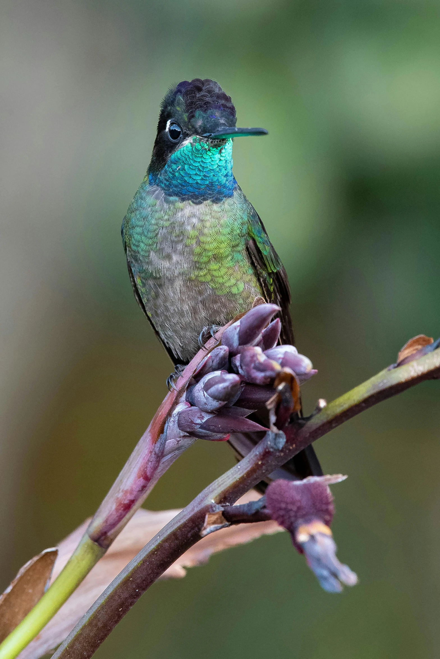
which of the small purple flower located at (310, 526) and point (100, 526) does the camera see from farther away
point (100, 526)
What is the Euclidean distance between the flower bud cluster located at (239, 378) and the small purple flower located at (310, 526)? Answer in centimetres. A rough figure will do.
4 cm
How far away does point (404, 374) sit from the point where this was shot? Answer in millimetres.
194 mm
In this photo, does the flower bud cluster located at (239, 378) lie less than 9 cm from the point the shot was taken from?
no
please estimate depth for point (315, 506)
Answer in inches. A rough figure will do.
7 in
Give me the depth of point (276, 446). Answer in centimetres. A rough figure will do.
20 cm
